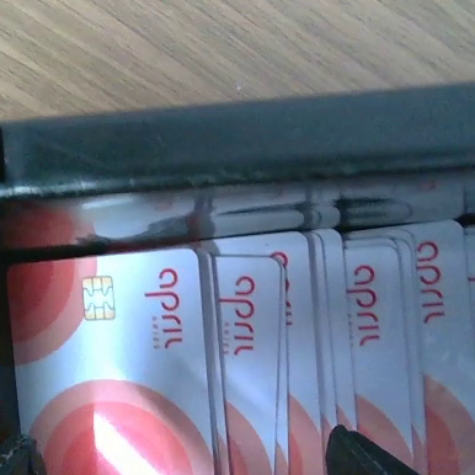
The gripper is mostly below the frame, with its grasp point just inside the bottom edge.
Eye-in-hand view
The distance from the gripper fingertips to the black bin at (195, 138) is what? Approximately 0.065 m.
